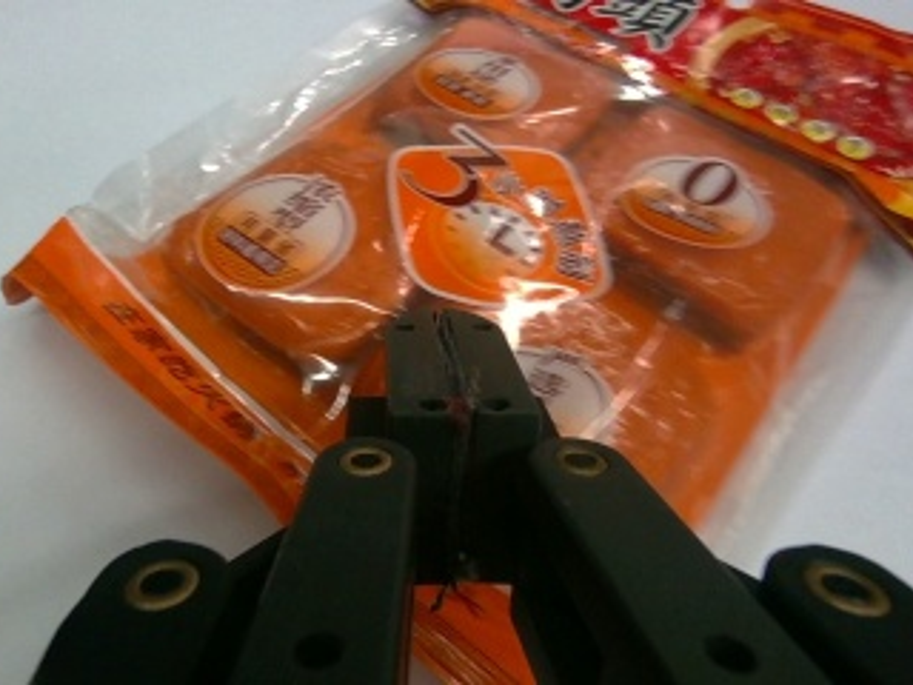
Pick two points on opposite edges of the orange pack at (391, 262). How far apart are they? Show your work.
Real size ≈ 22.2 cm
Edge pixels: (21, 262), (877, 262)
Apparent size = 877 − 21 = 856 px
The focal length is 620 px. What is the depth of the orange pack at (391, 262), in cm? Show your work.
Distance = focal length × real size ÷ apparent size = 620 × 22.2 ÷ 856 = 16.1 cm
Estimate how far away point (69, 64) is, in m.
0.209
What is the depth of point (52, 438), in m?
0.138
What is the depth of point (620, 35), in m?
0.214
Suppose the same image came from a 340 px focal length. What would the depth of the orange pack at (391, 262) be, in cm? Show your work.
Distance = focal length × real size ÷ apparent size = 340 × 22.2 ÷ 856 = 8.8 cm
